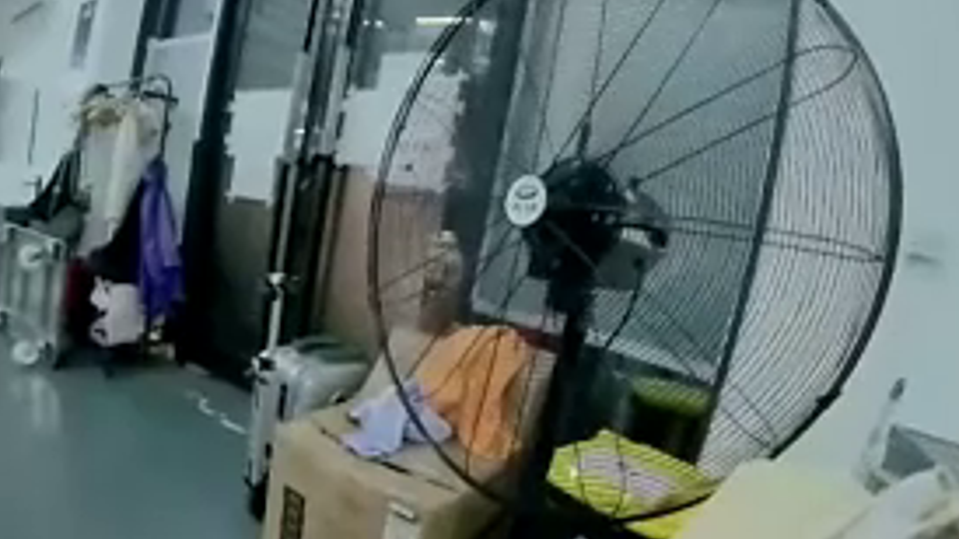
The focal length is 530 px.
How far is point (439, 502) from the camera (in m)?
1.05
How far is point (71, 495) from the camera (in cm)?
151.3
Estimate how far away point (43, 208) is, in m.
2.93
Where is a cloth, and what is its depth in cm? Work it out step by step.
Position in the image: (474, 376)
Edges: (449, 419), (531, 353)
Apparent span = √((531 − 449)² + (419 − 353)²) = 105 px
True span ≈ 28.7 cm
Depth = focal length × true span / apparent span = 530 × 28.7 / 105 = 144.9 cm
